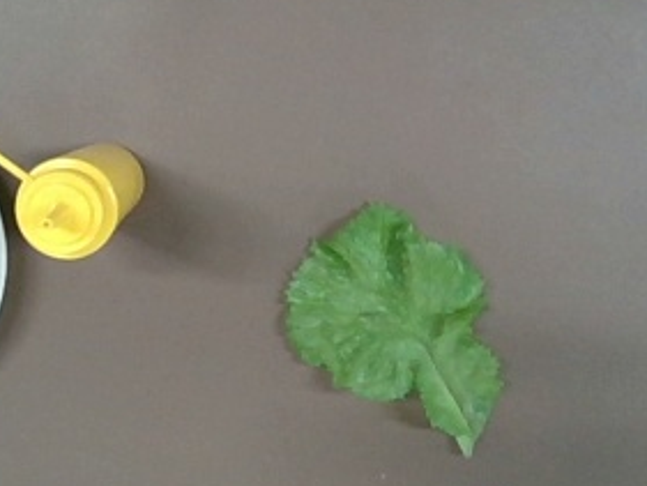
| the spot at pixel [452, 300] depth from viewpoint | 56.3 centimetres |
| the spot at pixel [461, 97] depth value | 56.1 centimetres |
| depth to the spot at pixel [542, 319] | 58.9 centimetres |
| the spot at pixel [420, 360] camera range | 56.8 centimetres |
| depth to the spot at pixel [194, 445] | 57.8 centimetres |
| distance camera to the spot at pixel [613, 33] | 56.4 centimetres |
